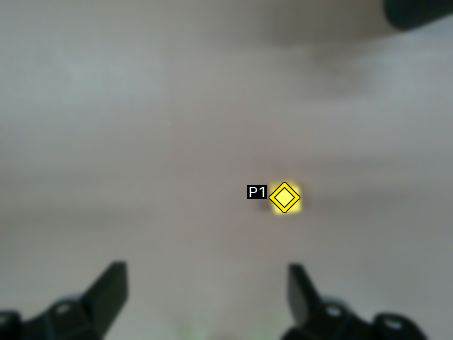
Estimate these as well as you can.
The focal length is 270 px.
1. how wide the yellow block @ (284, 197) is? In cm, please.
around 5.6 centimetres
